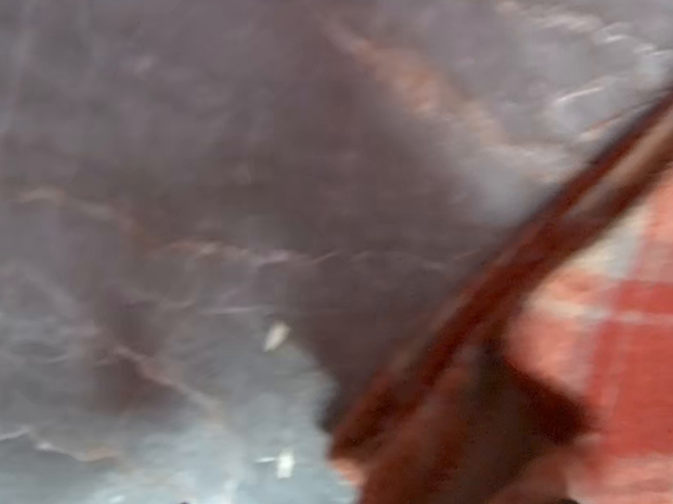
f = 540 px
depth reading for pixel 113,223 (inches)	4
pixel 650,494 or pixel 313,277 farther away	pixel 650,494
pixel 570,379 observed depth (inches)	6
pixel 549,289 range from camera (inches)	5
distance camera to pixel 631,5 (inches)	6
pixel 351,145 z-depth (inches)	5
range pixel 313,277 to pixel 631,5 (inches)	5
